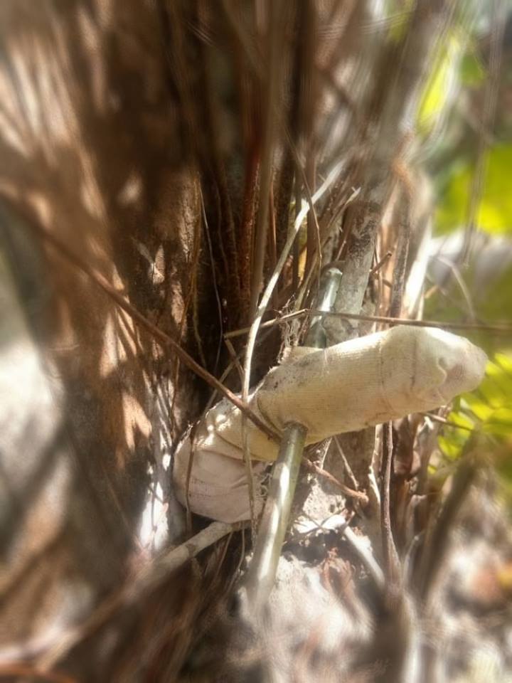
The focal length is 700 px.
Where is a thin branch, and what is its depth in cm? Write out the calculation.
Pixel: (148, 326)
Edges: (29, 220), (276, 440)
Span in pixels = √((276 − 29)² + (440 − 220)²) = 331 px
Physical span ≈ 18.0 cm
Depth = focal length × physical span / span in pixels = 700 × 18.0 / 331 = 38.1 cm
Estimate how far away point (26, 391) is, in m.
0.304
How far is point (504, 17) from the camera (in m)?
0.321
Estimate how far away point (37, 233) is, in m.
0.296
